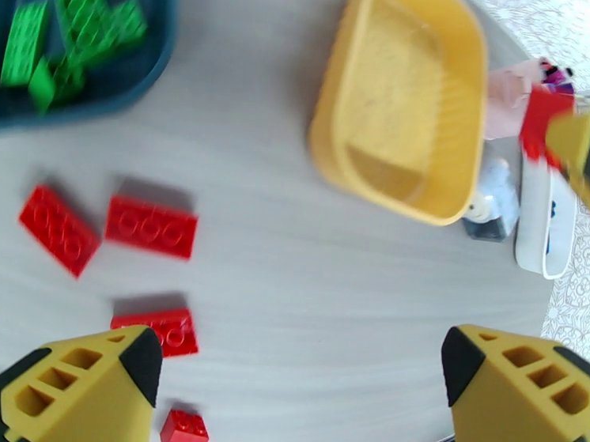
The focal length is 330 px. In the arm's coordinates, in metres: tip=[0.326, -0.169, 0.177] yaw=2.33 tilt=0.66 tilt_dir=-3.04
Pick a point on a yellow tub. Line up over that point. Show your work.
Yellow tub: pixel (395, 132)
Spot straight below the gripper: (197, 264)
Gap right in the picture ≈ 0.189 m
Gap up in the picture ≈ 0.117 m
Picture right, in the arm's axes = (cos(yaw), sin(yaw)) = (cos(2.33), sin(2.33)) = (-0.688, 0.725)
Picture up, in the arm's axes = (-sin(yaw), cos(yaw)) = (-0.725, -0.688)
Move = gap right · picture right + gap up · picture up = 0.189 · (-0.688, 0.725) + 0.117 · (-0.725, -0.688) = (-0.215, 0.057) m
Goal = tip + move = (0.326, -0.169) + (-0.215, 0.057) = (0.111, -0.112) m
Length of the move = √((-0.215)² + 0.057²) = 0.222 m
Already lined up (within 0.02 m)? 0.222 ≥ 0.02, so no
